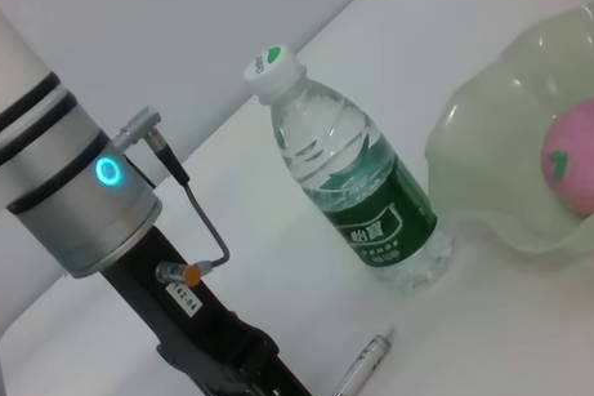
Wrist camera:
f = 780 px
Along its longest axis, how long is the bottle at column 354, row 177? (in meters)
0.179 metres.
Determine the physical width of the bottle at column 354, row 177. (in meters)
0.059 metres.
What depth does the camera see the bottle at column 354, row 177 at? (in meters)
0.455 metres.
